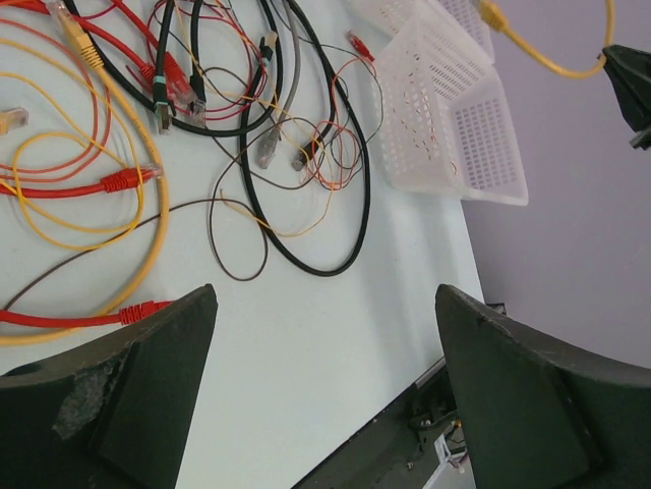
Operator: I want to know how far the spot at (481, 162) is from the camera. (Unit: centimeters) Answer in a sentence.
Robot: The spot at (481, 162) sits 75.2 centimeters from the camera.
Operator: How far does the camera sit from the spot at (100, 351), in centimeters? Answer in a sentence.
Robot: Measured from the camera, the spot at (100, 351) is 8.6 centimeters away.
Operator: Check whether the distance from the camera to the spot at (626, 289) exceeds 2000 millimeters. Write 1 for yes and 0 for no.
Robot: 0
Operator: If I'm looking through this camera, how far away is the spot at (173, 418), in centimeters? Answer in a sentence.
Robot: The spot at (173, 418) lies at roughly 10.9 centimeters from the camera.
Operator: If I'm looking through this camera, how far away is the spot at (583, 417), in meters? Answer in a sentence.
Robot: Along the camera's viewing axis, the spot at (583, 417) is 0.064 meters out.
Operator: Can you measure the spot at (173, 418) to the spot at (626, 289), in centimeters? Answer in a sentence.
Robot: The distance separating the spot at (173, 418) and the spot at (626, 289) is roughly 78.9 centimeters.
